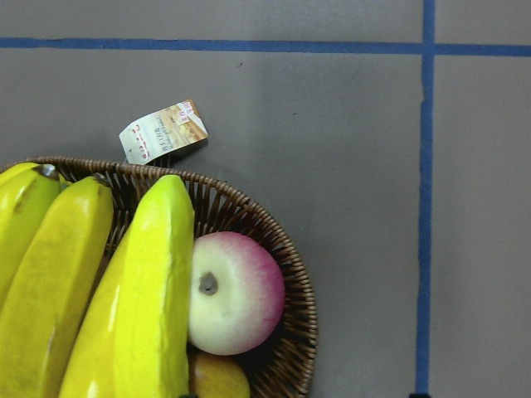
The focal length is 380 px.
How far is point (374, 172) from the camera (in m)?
0.32
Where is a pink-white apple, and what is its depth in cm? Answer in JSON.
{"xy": [236, 295], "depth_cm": 23.3}
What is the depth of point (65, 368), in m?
0.22
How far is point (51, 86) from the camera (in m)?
0.35
